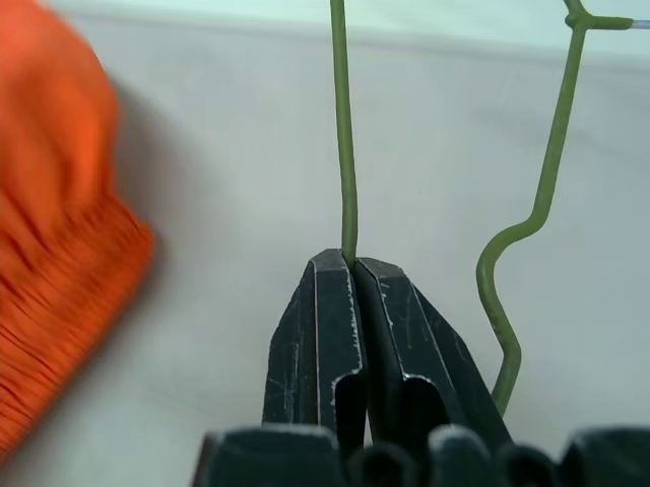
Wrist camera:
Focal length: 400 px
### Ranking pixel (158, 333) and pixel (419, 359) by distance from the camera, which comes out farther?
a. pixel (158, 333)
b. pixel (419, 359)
a. pixel (158, 333)

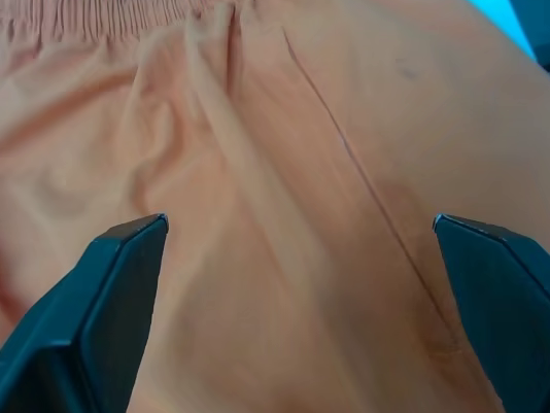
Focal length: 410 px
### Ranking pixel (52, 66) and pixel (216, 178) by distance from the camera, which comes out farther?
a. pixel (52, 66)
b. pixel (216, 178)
a. pixel (52, 66)

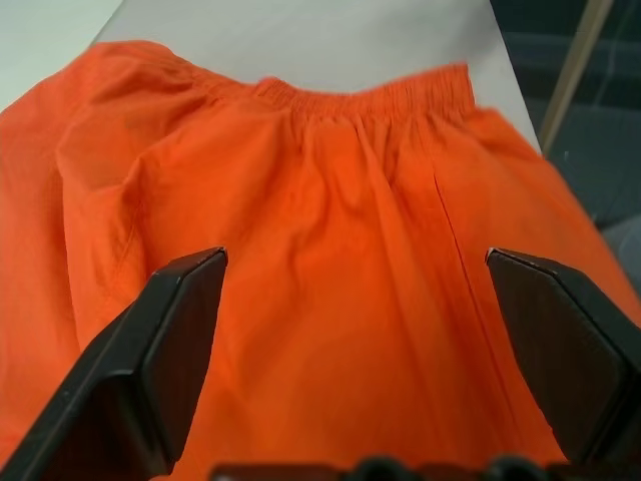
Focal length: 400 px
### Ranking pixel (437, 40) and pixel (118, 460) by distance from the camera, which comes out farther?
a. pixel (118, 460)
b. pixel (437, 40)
b. pixel (437, 40)

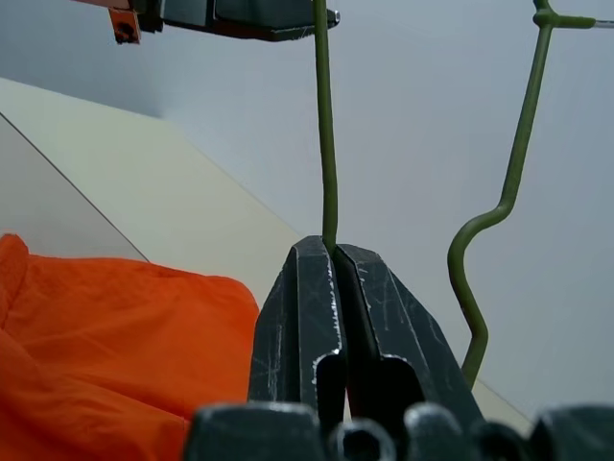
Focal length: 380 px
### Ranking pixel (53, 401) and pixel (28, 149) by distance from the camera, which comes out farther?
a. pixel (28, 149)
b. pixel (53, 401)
a. pixel (28, 149)

